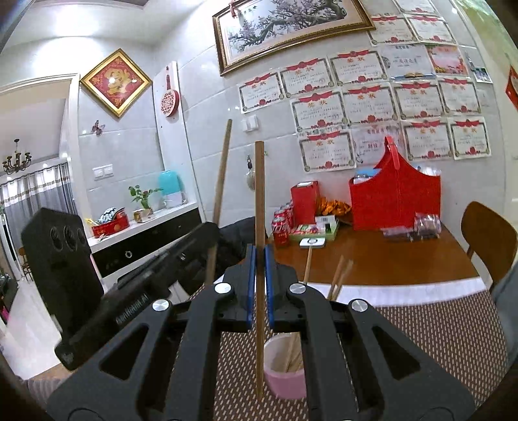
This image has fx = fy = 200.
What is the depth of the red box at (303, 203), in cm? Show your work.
Physical size ≈ 11.1 cm
Opposite edges: (293, 204), (316, 202)
Size in pixels = √((316 - 293)² + (204 - 202)²) = 23 px
Distance from the camera = focal length × physical size / size in pixels = 200 × 11.1 / 23 = 96.5 cm
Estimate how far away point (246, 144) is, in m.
1.159
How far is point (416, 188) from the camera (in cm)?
59.6
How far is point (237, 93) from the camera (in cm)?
109.3
